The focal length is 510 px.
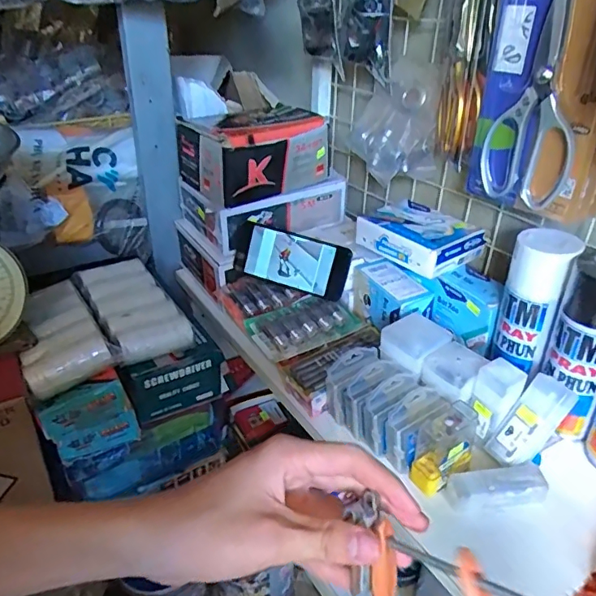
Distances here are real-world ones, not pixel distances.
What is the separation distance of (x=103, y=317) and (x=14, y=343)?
0.343 ft

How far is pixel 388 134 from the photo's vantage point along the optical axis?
0.679 metres

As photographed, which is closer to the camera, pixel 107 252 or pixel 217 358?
pixel 217 358

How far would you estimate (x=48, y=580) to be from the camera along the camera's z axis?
0.262 metres

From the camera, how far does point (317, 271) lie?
2.293ft

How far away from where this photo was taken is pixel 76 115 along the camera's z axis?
38.12 inches

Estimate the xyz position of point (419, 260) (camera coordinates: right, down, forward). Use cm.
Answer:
(15.4, -4.8, 64.8)

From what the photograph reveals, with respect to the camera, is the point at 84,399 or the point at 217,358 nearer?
the point at 84,399

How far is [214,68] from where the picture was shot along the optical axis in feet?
3.413

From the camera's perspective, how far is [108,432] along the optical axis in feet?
1.988

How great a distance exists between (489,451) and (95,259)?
0.648 metres

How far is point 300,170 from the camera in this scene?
73.4 centimetres

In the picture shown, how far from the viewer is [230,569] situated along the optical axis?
0.265 meters

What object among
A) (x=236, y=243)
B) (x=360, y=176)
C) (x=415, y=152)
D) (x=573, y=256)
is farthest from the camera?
(x=360, y=176)

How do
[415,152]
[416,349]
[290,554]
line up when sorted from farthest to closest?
[415,152] → [416,349] → [290,554]

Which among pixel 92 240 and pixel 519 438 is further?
pixel 92 240

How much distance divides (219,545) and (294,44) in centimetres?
85.5

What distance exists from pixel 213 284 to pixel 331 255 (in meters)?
0.187

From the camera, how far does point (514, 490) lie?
1.598 ft

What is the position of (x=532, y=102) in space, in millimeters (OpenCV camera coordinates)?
(230, -192, 503)

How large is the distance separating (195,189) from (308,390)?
347 mm

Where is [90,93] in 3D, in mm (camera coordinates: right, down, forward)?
(-398, -391, 979)

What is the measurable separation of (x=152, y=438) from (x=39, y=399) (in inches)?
5.64
